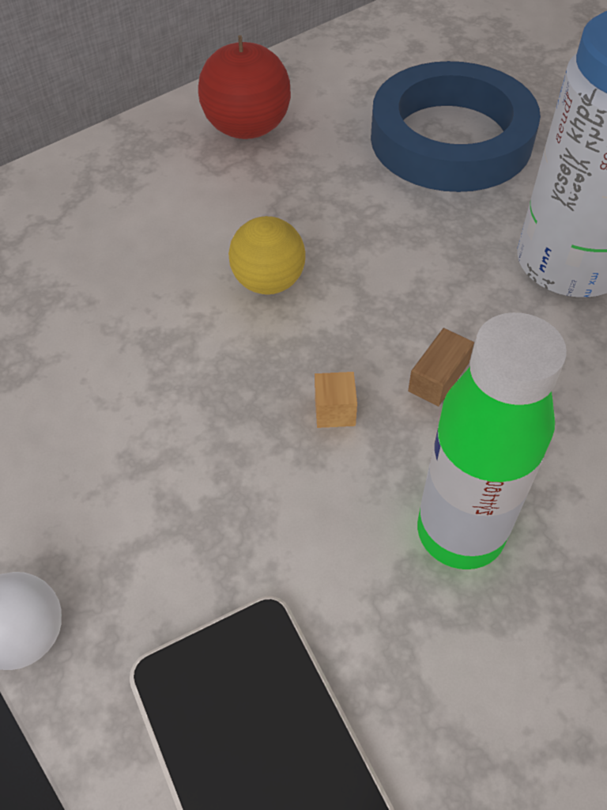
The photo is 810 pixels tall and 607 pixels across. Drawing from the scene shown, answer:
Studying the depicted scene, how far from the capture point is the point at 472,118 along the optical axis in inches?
22.15

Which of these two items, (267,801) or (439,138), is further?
(439,138)

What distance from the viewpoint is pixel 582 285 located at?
0.448 meters

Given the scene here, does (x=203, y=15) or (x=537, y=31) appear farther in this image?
(x=203, y=15)

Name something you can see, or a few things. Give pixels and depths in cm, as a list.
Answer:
- block (440, 366): 41.0 cm
- bottle (491, 440): 28.5 cm

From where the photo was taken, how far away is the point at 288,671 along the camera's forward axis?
1.092 feet

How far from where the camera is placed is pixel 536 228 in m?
0.441

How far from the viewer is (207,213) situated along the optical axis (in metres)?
0.510

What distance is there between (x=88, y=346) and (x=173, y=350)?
48 millimetres

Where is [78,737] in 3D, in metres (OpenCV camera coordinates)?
(-0.092, 0.136, 0.327)

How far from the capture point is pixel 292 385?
1.408 ft

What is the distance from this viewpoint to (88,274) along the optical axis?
479 mm

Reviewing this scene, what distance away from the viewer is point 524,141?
50.8 cm

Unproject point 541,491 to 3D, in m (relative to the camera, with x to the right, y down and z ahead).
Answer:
(0.117, 0.042, 0.390)

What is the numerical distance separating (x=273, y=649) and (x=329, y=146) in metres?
0.351

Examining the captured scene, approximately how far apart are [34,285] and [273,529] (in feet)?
0.716

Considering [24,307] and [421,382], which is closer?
[421,382]

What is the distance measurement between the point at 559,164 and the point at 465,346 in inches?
4.04
